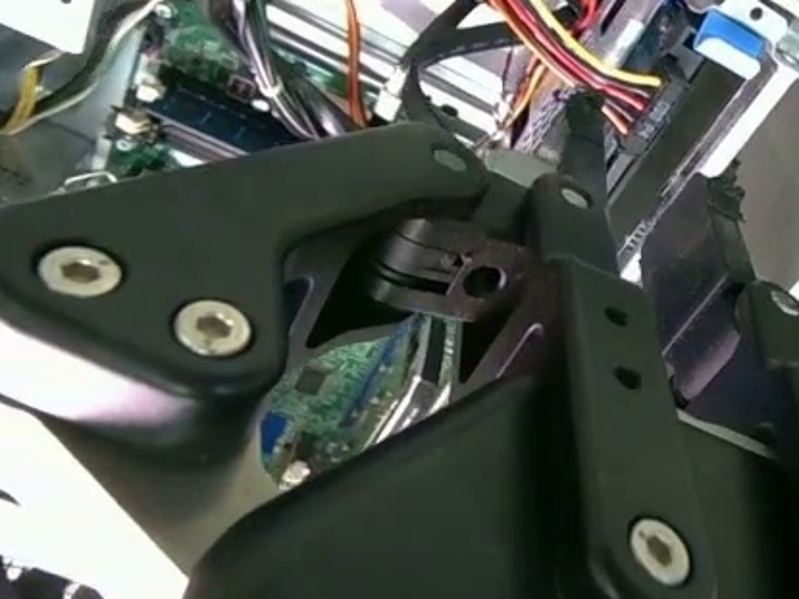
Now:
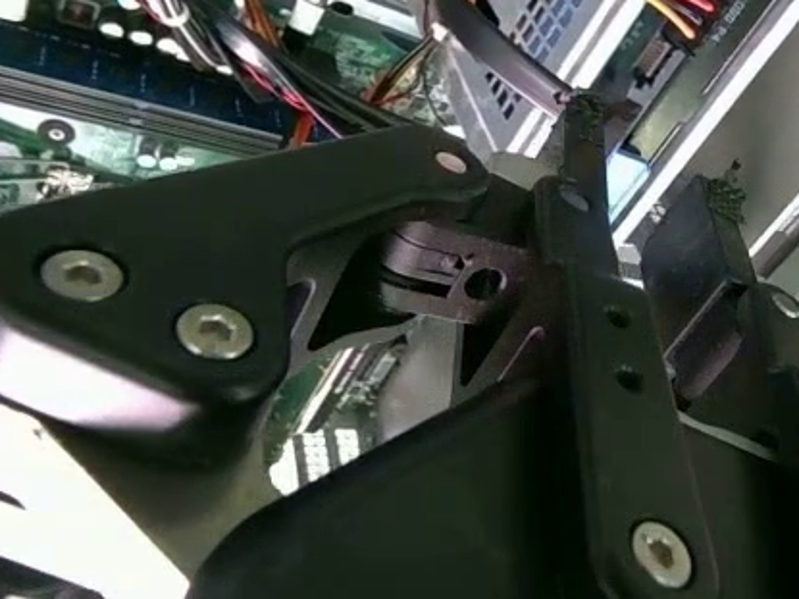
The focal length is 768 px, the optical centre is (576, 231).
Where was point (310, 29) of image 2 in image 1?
[390, 116]
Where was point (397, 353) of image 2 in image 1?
hidden
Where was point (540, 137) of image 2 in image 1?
hidden
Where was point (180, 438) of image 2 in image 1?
on the gripper
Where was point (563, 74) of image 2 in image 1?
hidden
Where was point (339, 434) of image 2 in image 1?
hidden
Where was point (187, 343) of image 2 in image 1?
on the gripper
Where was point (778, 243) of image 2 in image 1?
hidden
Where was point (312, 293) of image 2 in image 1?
on the gripper
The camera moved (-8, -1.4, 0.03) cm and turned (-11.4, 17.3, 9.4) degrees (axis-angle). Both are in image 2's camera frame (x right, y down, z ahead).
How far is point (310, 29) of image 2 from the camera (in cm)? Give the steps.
Same point in image 1: (390, 116)
Lens distortion: small
Without the rotation = (390, 116) rotated by (11.4, -17.3, -9.4) degrees = (63, -16)
Disparity in x = 63 - 310 = -247 px
Pixels from centre = 63 - 576 = -513 px
Depth = (focal length · move right - pixels from centre · move ahead) / disparity = (768 · (-8) - (-513) · 0.03) / (-247) = (-6144 - (-15.39)) / (-247) = -6128.61 / (-247) = 24.8 cm
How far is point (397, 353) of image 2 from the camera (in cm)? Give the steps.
Same point in image 1: hidden, so can't triangulate
Depth by eye ≈ 45.1 cm
